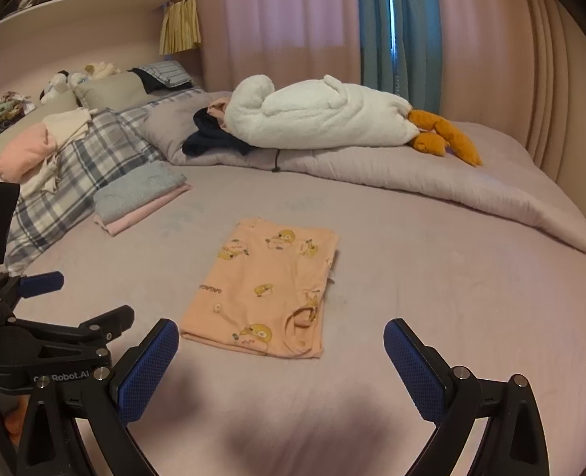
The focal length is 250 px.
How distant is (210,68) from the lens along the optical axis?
123.7 centimetres

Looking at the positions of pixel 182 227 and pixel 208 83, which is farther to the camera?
pixel 208 83

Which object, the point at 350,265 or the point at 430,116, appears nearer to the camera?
the point at 350,265

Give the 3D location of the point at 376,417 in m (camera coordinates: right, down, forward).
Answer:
(0.087, 0.179, 0.190)

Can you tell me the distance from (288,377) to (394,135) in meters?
0.633

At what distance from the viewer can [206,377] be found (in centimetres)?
23.4

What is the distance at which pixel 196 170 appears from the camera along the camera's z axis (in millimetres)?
735

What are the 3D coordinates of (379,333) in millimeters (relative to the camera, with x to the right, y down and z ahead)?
(108, 116, 273)

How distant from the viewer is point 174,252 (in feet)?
1.374

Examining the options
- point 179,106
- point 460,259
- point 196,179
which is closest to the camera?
point 460,259

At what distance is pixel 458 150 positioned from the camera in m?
0.589

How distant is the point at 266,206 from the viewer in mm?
530

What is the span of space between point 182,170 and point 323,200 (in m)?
0.509

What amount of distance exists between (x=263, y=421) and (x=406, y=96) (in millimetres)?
1308

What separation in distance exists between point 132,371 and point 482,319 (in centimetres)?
38.8

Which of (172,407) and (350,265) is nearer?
(172,407)

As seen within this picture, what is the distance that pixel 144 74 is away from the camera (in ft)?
2.931

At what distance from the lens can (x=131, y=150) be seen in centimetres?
71.4

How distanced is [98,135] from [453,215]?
108.1 cm

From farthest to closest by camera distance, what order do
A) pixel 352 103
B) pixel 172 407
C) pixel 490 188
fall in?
pixel 352 103 → pixel 490 188 → pixel 172 407

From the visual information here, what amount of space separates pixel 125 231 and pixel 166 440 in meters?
0.480

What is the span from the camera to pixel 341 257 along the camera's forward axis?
388 millimetres

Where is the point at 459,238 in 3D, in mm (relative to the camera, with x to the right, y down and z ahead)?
(328, -4, 406)
